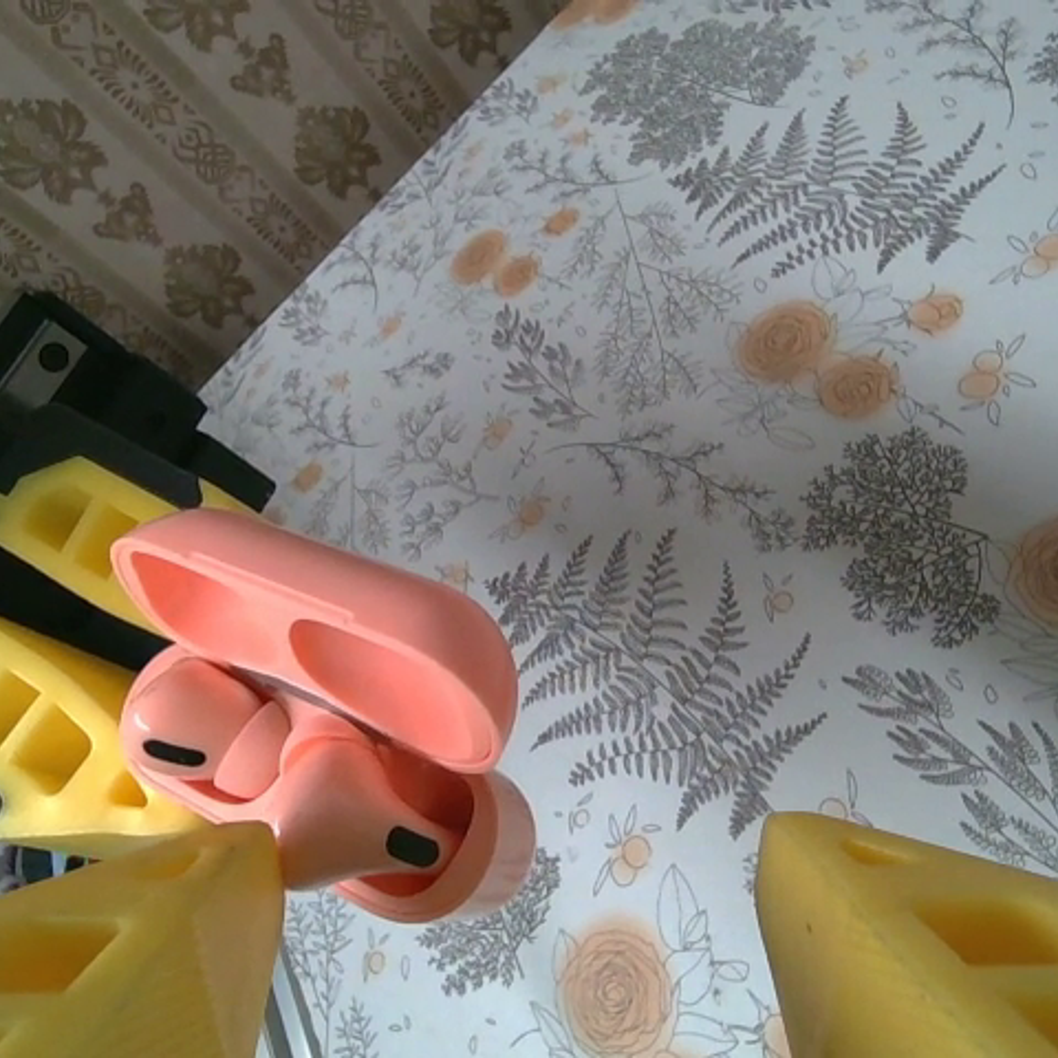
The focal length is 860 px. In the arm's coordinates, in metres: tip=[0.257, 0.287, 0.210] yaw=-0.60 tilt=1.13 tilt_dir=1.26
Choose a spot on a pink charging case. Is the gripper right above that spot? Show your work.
Pink charging case: pixel (338, 640)
Going straight down, the gripper lands at: (898, 1009)
Error right in the picture ≈ -0.016 m
Error up in the picture ≈ 0.023 m
Picture right, in the arm's axes = (cos(yaw), sin(yaw)) = (cos(-0.60), sin(-0.60)) = (0.825, -0.565)
Picture up, in the arm's axes = (-sin(yaw), cos(yaw)) = (0.565, 0.825)
Move = error right * picture right + error up * picture up = -0.016 * (0.825, -0.565) + 0.023 * (0.565, 0.825) = (0.000, 0.028) m
New position = tip + move = (0.257, 0.287) + (0.000, 0.028) = (0.257, 0.315) m
Distance to move = sqrt(0.000^2 + 0.028^2) = 0.028 m
Lined up (within 0.02 m)? 0.028 >= 0.02, so no
